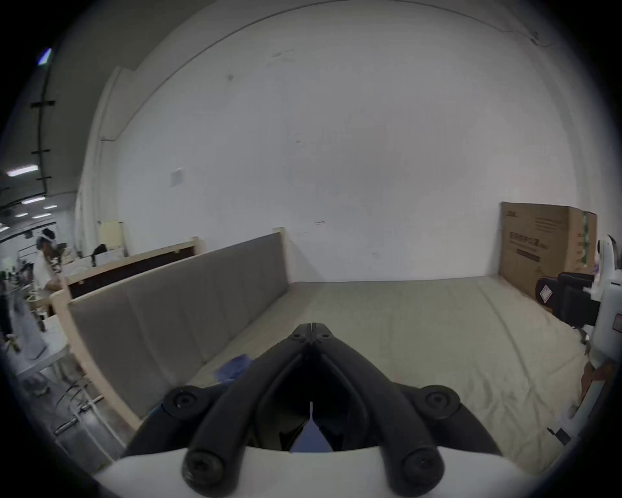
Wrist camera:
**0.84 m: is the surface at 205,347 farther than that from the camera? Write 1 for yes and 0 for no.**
0

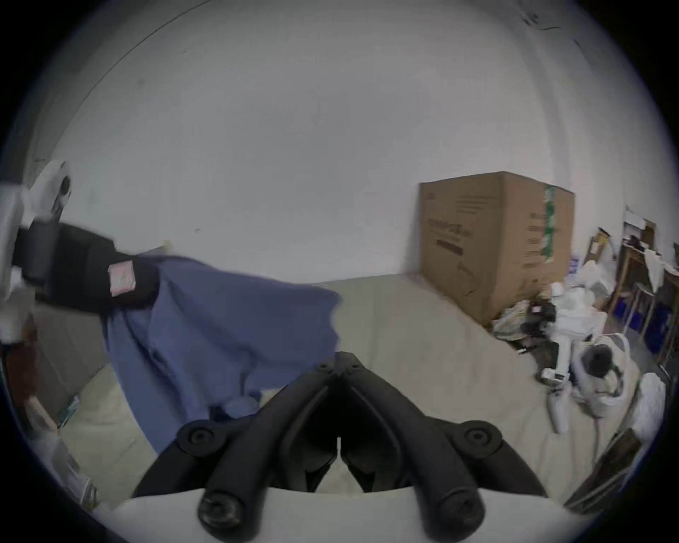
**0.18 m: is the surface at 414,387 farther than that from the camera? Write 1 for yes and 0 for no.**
1

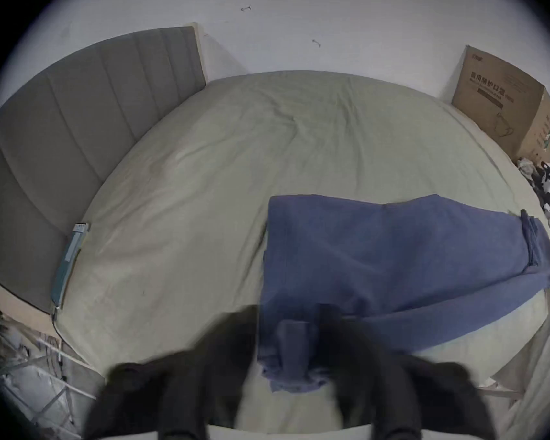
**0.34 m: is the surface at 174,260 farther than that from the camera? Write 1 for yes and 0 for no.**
0

